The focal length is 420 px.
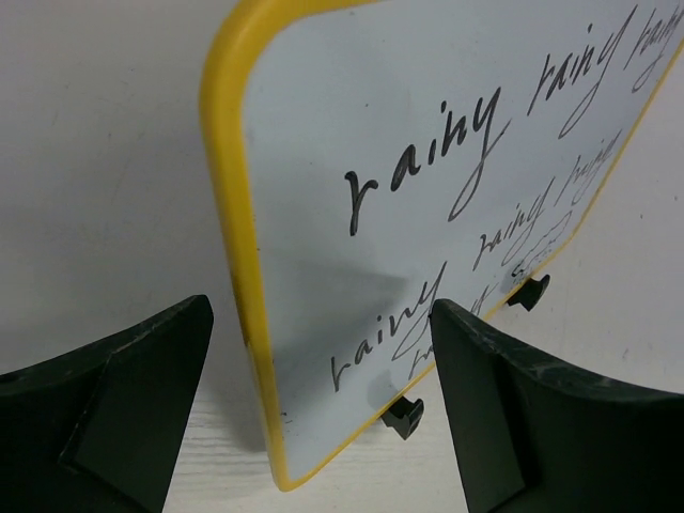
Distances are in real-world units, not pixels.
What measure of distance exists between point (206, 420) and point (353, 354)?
0.304ft

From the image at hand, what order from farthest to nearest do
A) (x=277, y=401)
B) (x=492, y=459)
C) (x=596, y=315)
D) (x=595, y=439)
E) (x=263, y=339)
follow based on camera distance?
(x=596, y=315) → (x=277, y=401) → (x=263, y=339) → (x=492, y=459) → (x=595, y=439)

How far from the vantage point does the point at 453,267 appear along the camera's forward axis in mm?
184

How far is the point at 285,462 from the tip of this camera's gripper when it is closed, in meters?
0.074

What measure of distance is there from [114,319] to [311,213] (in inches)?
5.19

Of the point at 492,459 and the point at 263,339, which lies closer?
the point at 492,459

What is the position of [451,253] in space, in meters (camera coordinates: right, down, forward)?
(0.049, -0.003, 0.174)

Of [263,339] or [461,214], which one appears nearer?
[263,339]

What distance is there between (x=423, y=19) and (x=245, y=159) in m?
0.049

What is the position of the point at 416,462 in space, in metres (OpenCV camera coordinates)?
(0.055, 0.135, 0.279)

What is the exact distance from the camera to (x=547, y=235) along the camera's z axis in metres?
0.278

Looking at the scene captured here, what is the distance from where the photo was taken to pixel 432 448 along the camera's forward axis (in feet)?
0.942

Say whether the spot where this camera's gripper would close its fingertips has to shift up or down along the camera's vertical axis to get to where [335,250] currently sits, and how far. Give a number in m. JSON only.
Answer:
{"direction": "up", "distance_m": 0.019}

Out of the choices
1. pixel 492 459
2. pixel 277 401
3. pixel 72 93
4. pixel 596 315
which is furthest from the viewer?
pixel 596 315

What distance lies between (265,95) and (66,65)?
0.515 feet

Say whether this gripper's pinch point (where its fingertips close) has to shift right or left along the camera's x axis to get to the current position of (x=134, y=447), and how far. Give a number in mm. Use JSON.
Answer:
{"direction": "left", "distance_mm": 40}

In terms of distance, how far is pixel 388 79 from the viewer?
0.091 meters

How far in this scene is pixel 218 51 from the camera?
6.4 centimetres

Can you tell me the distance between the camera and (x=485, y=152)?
0.142m

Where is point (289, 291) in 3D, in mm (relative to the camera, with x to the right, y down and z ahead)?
(-12, 8, 109)

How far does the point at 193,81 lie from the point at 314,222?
14.7 centimetres

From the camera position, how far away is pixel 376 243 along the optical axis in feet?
0.414

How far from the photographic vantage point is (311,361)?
0.141 metres

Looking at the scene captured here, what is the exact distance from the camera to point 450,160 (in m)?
0.129

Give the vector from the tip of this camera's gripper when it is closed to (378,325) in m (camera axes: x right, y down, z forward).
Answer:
(0.023, 0.008, 0.013)

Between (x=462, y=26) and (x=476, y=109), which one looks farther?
(x=476, y=109)

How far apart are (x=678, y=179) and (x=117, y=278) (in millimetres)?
653
